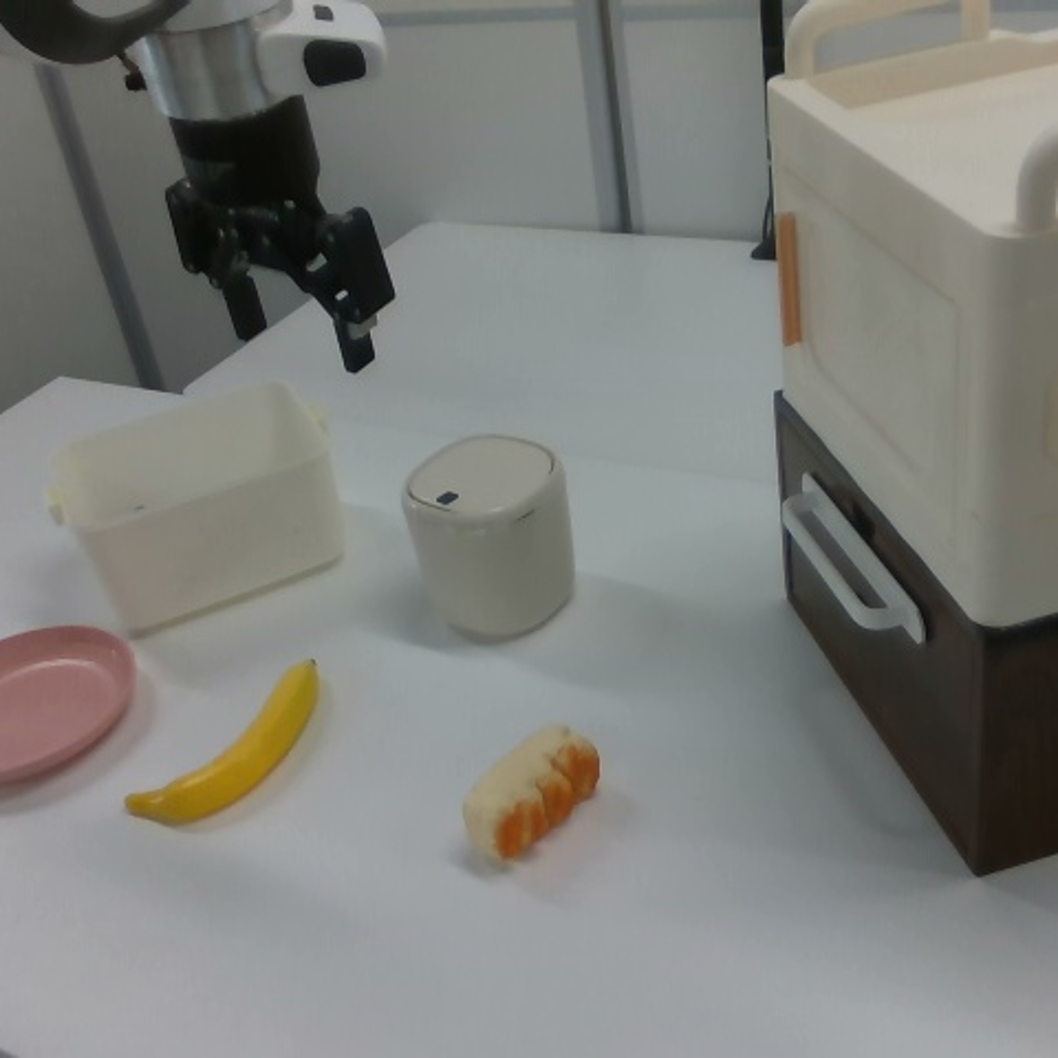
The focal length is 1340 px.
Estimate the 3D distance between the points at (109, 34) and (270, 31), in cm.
9.9
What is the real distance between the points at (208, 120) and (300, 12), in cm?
7.6
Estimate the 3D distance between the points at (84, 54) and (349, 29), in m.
0.147
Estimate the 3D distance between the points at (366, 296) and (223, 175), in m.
0.102
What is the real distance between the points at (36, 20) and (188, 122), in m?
0.148
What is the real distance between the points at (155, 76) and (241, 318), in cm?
18.4
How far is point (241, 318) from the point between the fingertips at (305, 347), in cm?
4.6
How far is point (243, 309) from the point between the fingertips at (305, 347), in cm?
4.8
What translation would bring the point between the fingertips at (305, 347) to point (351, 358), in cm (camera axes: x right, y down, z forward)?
3.6, 1.2, -3.6
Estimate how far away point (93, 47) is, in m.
0.621
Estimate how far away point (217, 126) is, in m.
0.741
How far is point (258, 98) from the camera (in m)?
0.709
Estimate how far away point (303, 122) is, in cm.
74.8
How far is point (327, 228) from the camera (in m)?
0.752
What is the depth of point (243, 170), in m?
0.735
